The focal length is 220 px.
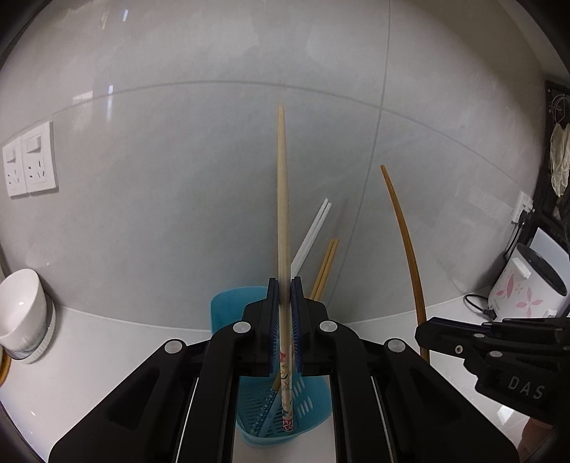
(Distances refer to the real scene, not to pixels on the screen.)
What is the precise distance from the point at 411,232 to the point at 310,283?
0.527ft

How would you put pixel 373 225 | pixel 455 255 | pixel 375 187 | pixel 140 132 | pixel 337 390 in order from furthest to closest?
pixel 455 255, pixel 373 225, pixel 375 187, pixel 140 132, pixel 337 390

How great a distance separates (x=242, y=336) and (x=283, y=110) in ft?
0.580

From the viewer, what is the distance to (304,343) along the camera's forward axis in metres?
0.072

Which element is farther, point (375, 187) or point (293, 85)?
point (375, 187)

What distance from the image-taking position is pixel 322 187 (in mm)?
218

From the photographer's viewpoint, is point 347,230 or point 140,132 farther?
point 347,230

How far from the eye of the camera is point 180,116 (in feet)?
0.525

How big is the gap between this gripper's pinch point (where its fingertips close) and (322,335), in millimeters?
59

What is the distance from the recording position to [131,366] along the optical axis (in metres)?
0.217

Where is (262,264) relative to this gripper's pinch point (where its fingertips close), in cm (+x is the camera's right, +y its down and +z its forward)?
(-2.4, 0.0, 12.4)

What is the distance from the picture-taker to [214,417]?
0.129 ft

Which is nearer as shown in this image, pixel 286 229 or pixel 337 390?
pixel 337 390

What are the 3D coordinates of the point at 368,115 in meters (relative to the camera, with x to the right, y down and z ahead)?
(0.087, -0.121, 0.184)

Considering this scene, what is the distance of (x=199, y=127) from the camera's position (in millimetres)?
169

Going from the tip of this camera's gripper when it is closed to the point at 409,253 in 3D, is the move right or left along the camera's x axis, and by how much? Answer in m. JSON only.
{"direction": "right", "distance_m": 0.094}

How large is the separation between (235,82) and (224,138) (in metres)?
0.054

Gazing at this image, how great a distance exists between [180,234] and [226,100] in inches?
5.67

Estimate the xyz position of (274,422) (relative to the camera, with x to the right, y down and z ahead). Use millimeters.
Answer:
(-9, 191, 162)

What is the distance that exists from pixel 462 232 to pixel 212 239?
0.403 meters

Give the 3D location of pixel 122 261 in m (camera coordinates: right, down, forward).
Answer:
(-0.204, 0.033, 0.221)

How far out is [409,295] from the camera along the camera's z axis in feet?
1.141

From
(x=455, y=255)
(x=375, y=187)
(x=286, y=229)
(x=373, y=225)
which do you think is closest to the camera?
(x=286, y=229)

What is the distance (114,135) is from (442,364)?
0.578 meters

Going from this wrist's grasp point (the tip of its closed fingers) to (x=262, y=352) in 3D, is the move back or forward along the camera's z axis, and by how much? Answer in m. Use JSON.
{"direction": "back", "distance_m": 0.061}

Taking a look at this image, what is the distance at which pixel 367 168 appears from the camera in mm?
214

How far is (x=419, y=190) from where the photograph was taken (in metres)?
0.237
